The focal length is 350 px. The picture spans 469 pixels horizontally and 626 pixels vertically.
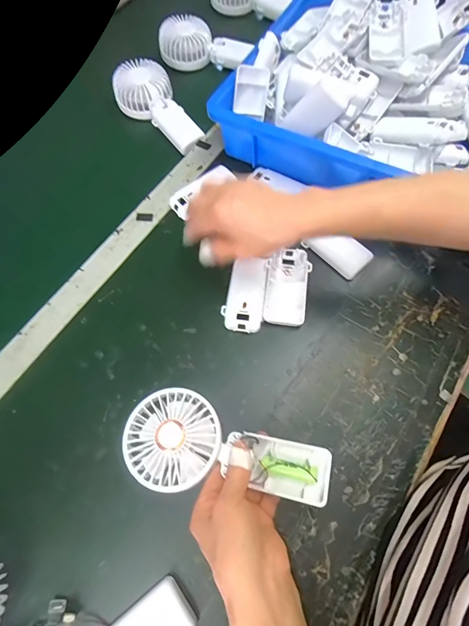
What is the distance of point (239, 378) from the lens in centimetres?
37.2

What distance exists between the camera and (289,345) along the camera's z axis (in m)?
0.385

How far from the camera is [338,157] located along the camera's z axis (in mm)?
392

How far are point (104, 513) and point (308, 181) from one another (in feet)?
1.422

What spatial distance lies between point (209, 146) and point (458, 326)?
15.88 inches

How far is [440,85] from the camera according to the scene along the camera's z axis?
1.537ft

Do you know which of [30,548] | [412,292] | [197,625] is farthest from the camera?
[412,292]

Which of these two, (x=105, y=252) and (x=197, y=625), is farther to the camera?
(x=105, y=252)

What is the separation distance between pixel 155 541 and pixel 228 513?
0.114m

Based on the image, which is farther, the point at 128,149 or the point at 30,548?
the point at 128,149

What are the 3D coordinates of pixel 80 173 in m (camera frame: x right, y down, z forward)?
(-0.284, -0.257, 0.650)

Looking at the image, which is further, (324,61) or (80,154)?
(80,154)

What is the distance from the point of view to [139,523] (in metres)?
0.332

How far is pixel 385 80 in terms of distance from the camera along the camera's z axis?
455 millimetres

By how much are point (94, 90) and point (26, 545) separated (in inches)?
26.25

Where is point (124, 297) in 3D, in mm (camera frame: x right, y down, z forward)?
(-131, -18, 418)

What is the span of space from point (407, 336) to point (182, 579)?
32.3 cm

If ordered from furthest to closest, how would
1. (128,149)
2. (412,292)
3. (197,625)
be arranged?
(128,149), (412,292), (197,625)

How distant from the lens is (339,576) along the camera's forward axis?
30.4 cm

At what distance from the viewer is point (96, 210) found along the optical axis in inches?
26.06

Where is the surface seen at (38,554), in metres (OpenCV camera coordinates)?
(-0.183, 0.226, 0.329)

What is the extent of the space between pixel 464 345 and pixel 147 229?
1.299ft

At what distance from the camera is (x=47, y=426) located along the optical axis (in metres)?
0.369
